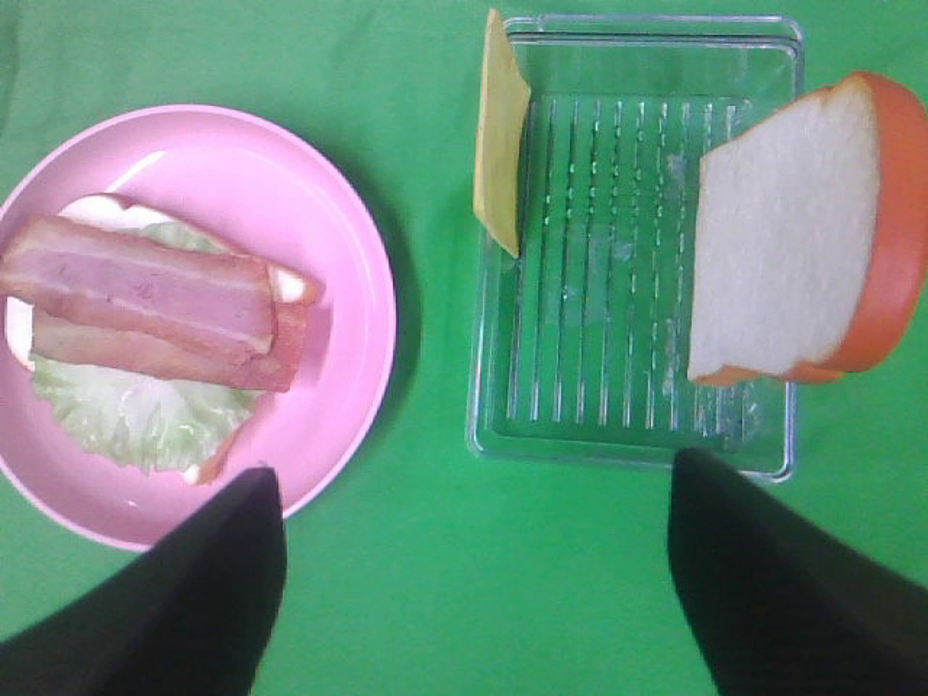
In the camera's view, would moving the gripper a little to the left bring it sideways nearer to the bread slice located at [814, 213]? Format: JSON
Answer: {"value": "no"}
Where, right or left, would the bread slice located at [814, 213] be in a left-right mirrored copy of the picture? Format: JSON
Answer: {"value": "left"}
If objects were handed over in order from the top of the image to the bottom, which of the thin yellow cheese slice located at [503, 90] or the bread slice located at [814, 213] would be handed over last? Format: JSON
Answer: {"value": "the bread slice"}
